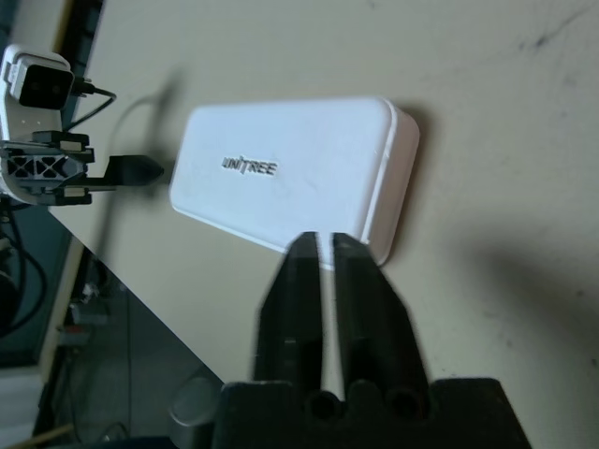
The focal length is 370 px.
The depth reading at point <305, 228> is 6.8 inches.
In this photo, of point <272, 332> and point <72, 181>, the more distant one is point <72, 181>.
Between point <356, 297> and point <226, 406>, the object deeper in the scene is point <356, 297>.
